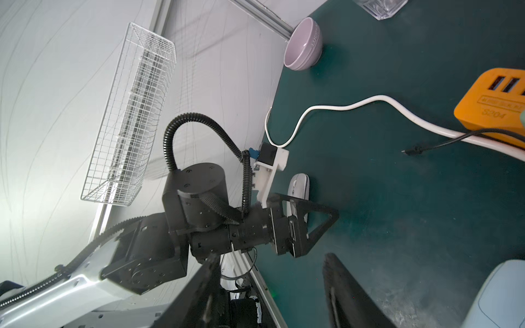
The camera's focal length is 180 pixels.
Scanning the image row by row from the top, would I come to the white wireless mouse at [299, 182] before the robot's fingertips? yes
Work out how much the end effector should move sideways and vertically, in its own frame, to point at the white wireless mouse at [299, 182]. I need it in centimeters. 6.5 cm to the right, 12.4 cm down
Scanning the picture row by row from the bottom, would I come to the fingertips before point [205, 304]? no
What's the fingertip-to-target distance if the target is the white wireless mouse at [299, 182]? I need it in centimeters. about 29.9 cm
